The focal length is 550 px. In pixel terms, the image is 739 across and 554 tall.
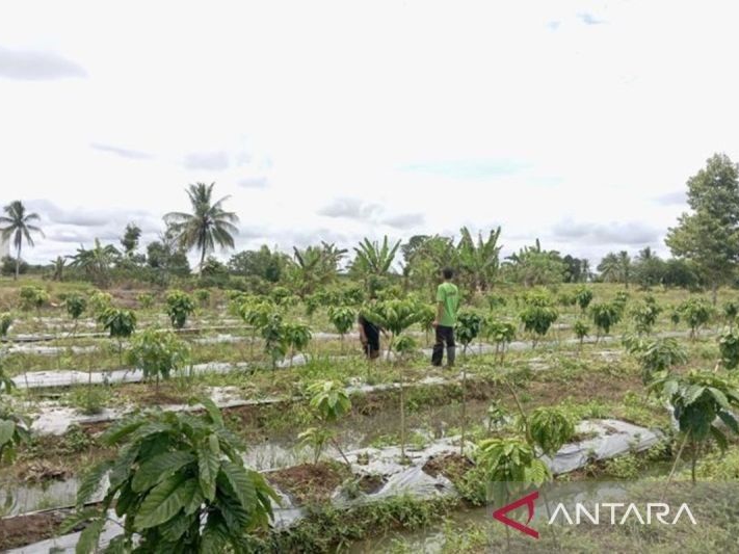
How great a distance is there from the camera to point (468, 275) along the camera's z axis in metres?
23.6

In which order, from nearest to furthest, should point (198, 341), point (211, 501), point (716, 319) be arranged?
point (211, 501)
point (198, 341)
point (716, 319)

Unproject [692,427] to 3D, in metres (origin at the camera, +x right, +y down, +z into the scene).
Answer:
(1.85, 0.86, 3.18)

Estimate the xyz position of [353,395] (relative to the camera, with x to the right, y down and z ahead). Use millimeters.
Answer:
(-196, 1474, 6825)

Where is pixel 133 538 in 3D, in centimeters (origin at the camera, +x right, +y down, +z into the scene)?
(-129, 143, 297)

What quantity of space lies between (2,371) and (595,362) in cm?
850

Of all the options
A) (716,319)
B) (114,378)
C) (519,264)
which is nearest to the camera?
(114,378)

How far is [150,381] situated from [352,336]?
6.44 metres

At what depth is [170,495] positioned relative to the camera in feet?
6.55

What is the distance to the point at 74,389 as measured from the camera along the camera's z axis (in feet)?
22.2

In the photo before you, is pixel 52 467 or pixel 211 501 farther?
pixel 52 467

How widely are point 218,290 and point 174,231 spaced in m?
6.73

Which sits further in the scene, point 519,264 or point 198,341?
point 519,264

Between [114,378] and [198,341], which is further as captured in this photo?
[198,341]

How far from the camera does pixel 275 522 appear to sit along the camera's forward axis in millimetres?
3464

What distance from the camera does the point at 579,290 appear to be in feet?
53.5

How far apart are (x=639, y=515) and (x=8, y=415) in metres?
3.82

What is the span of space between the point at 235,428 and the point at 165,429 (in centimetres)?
400

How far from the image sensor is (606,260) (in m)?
55.0

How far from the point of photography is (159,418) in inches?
88.4

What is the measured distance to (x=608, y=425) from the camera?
5.64 m

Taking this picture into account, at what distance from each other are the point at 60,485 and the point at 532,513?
3630 mm

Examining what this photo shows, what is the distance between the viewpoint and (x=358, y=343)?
1125 centimetres
